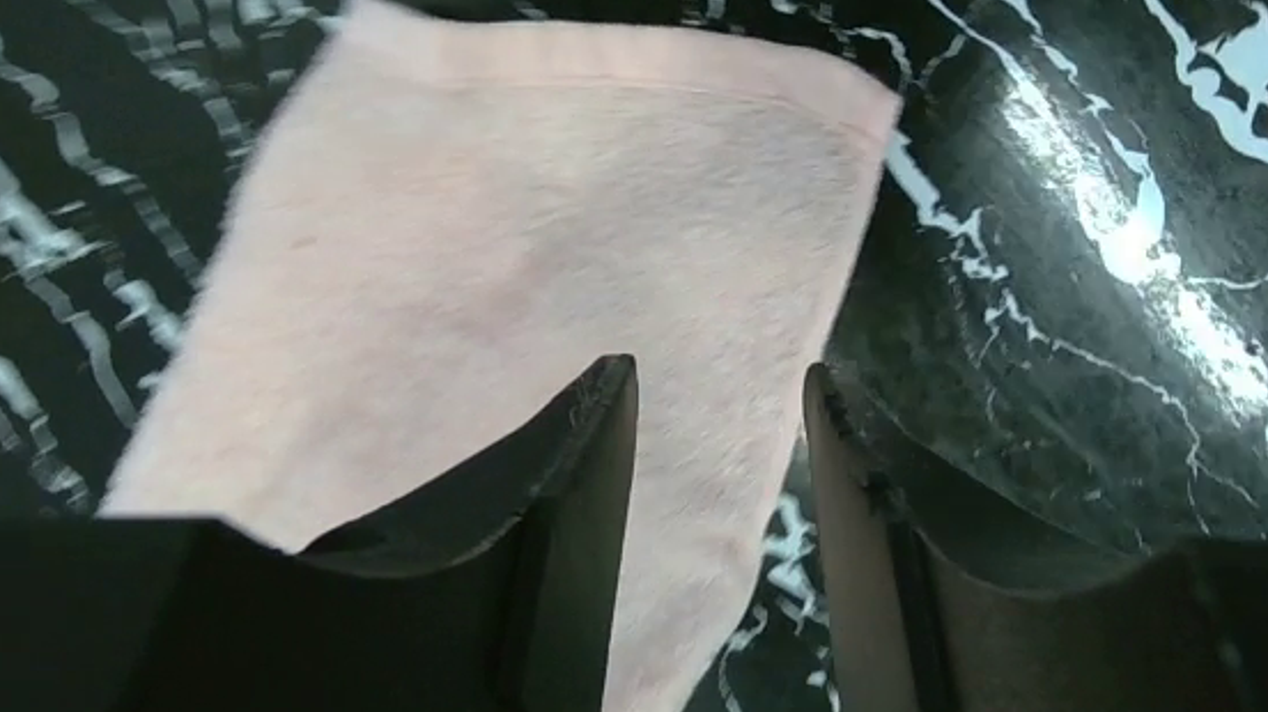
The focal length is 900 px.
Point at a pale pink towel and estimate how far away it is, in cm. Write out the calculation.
Location: (476, 210)
Edge pixels: (226, 232), (784, 469)
Span in the image = √((784 − 226)² + (469 − 232)²) = 606 px
Real span ≈ 17.8 cm
Depth = focal length × real span / span in the image = 900 × 17.8 / 606 = 26.4 cm
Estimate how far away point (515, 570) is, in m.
0.076
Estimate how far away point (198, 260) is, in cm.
28.0
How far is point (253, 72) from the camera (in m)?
0.263
